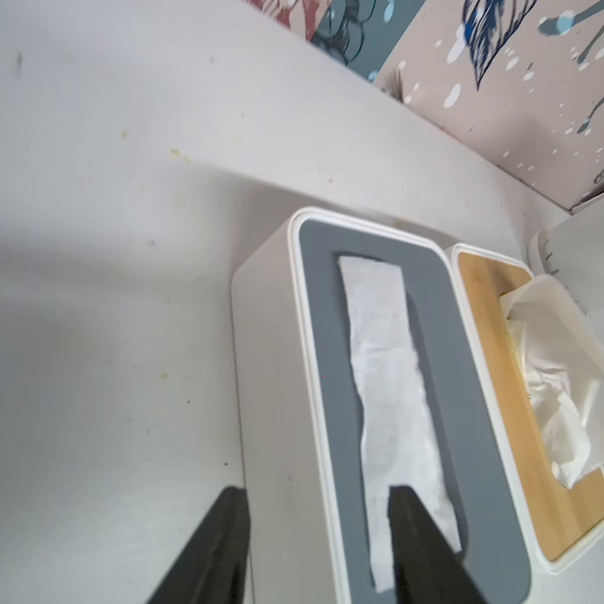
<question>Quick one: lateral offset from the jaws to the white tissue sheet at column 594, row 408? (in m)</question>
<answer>Approximately 0.149 meters to the right.</answer>
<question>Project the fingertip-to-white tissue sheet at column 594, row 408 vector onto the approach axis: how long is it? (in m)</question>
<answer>The white tissue sheet at column 594, row 408: 0.095 meters.</answer>
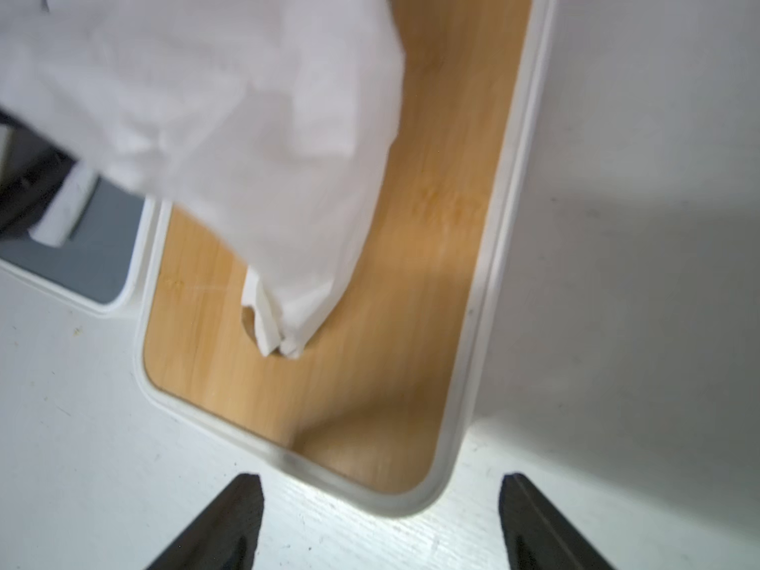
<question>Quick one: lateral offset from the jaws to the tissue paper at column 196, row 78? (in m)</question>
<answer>Approximately 0.027 meters to the left.</answer>
